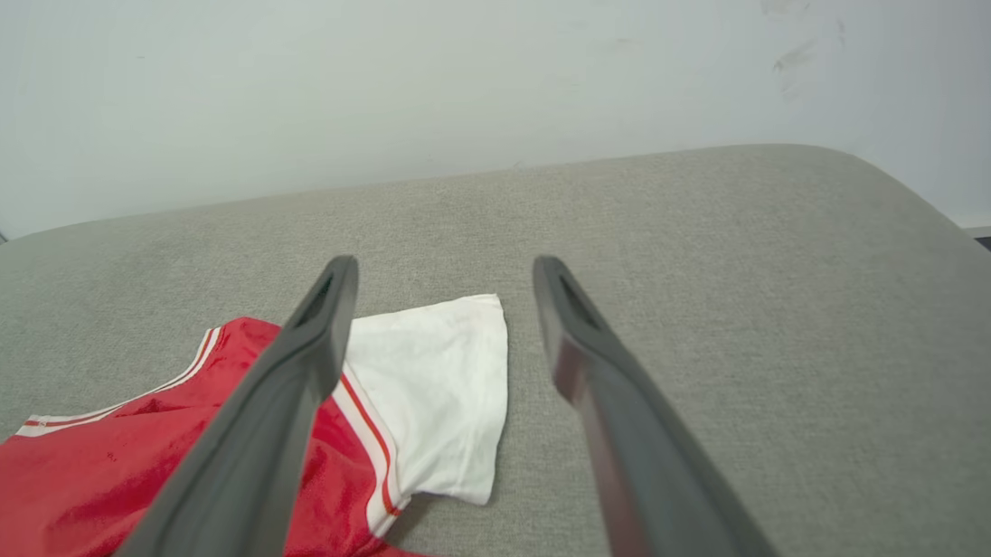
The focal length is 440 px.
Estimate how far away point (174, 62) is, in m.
0.615
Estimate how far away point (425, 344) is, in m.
0.283
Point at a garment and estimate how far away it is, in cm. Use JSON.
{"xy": [29, 504], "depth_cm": 21.4}
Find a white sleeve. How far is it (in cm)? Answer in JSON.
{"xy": [427, 353], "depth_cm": 27.7}
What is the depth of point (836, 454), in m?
0.202
